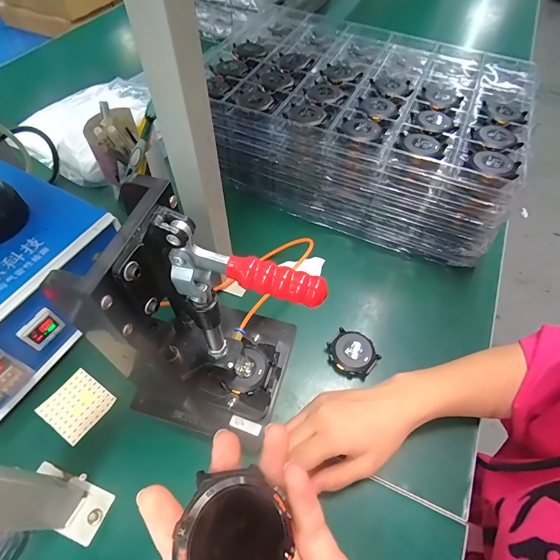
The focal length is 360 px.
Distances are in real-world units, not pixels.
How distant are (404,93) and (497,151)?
0.150 m

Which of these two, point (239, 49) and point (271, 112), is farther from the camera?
point (239, 49)

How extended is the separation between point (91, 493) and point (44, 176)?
45.5 cm

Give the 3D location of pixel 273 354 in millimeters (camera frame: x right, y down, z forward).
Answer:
(-7, 78, 373)

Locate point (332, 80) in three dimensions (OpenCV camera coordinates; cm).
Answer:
(7.1, -27.1, 48.6)

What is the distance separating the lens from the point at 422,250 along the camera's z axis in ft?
1.563

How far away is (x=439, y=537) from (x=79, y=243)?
42.5 cm

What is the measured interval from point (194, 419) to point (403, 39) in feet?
2.029

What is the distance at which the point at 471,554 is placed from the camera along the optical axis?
36.3 centimetres

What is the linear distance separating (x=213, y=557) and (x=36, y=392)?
328mm

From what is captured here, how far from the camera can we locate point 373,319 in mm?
429

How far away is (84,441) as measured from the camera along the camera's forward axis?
13.88 inches

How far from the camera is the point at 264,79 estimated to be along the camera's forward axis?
0.485 m

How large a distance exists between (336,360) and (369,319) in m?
0.073

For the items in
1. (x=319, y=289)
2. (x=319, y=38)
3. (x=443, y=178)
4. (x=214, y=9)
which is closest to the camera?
(x=319, y=289)

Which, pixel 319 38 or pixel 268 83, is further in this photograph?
pixel 319 38

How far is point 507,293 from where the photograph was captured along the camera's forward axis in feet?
4.172

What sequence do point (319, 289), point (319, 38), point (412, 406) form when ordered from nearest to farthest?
point (319, 289), point (412, 406), point (319, 38)

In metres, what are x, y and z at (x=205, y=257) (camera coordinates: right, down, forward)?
(-0.044, -0.013, 0.214)

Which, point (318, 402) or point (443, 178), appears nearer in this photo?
point (318, 402)

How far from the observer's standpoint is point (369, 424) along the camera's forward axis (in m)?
0.312

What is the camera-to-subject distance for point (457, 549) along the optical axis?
300 millimetres

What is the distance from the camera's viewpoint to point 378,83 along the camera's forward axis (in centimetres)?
48.2
